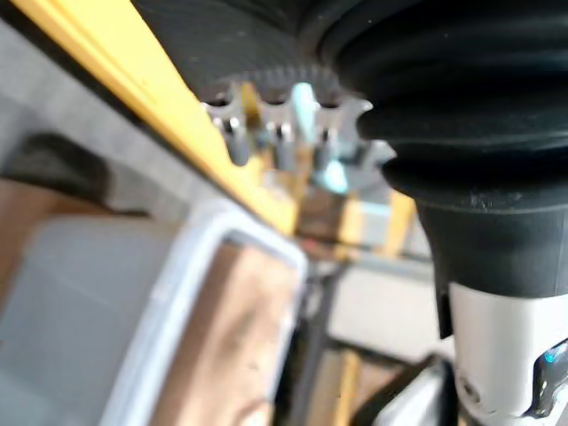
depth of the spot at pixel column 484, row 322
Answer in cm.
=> ~11.3 centimeters
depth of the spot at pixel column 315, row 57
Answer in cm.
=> ~7.4 centimeters
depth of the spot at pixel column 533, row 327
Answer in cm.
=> ~10.4 centimeters
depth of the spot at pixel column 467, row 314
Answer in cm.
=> ~11.8 centimeters
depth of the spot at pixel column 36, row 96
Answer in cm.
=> ~45.0 centimeters
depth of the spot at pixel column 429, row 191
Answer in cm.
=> ~6.7 centimeters
